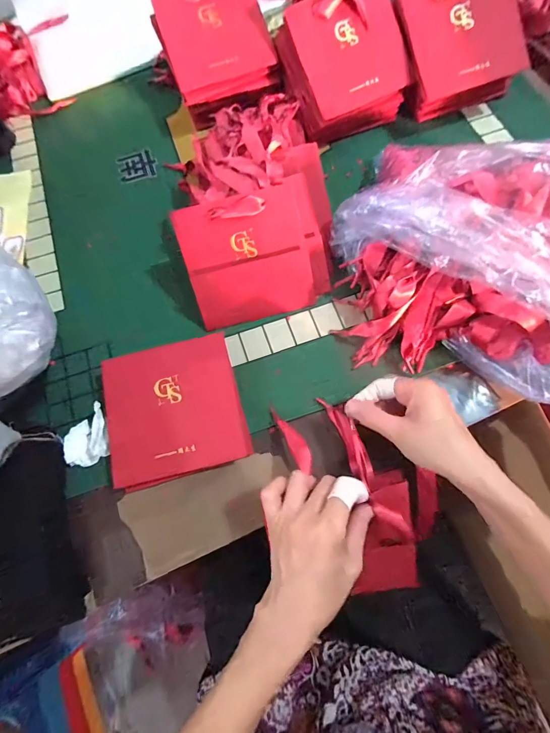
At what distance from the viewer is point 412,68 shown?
474 millimetres

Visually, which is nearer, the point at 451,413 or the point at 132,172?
the point at 451,413

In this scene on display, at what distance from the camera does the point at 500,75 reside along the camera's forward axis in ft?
1.54

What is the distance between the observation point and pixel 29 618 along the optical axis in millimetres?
378

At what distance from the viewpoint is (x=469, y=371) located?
40.5 cm

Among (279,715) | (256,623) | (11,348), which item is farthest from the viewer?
(279,715)

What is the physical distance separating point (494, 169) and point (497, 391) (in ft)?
0.76

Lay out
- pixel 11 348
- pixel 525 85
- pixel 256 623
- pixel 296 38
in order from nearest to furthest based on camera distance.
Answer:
pixel 256 623 → pixel 11 348 → pixel 296 38 → pixel 525 85

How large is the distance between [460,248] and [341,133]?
0.29 metres

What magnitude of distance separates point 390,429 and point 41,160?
614mm

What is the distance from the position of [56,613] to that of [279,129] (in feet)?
2.05

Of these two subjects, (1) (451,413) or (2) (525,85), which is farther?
(2) (525,85)

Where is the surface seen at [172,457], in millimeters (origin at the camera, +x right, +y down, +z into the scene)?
(-107, 96, 373)

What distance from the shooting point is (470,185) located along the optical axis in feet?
1.20

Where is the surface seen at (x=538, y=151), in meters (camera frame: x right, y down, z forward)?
(0.268, -0.218, 0.360)

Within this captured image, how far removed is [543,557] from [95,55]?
0.97m

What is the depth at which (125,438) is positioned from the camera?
14.84 inches

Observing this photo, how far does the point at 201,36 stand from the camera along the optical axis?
48.2 centimetres

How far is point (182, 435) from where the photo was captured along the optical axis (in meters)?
0.38

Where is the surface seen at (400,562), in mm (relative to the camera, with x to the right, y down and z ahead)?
(124, 194, 351)

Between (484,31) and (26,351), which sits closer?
(26,351)

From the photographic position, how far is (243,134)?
44.0 centimetres

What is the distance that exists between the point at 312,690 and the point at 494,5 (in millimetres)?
848
